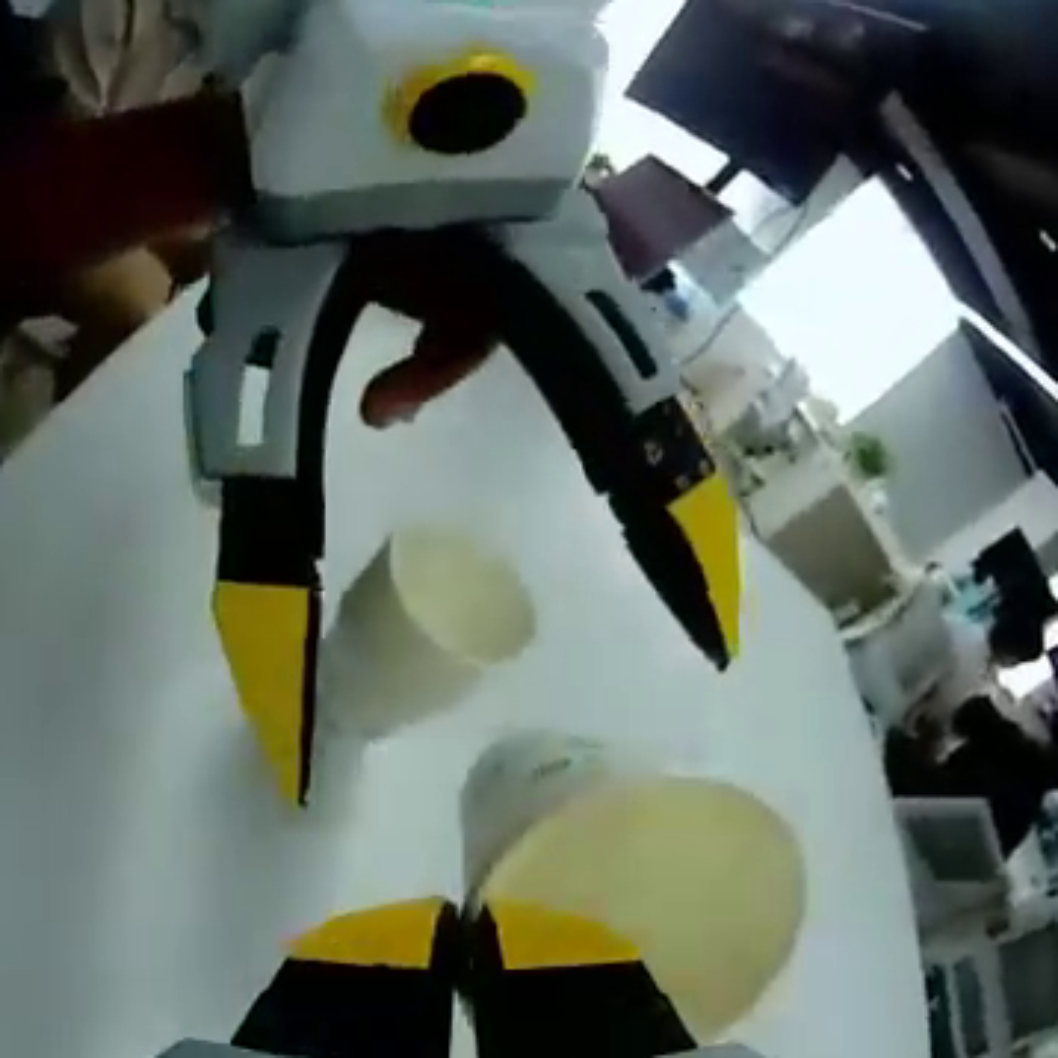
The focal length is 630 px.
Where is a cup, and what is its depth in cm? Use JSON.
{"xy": [435, 610], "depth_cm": 24.4}
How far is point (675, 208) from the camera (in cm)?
80.1
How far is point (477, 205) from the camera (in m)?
0.124
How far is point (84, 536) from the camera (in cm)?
29.0
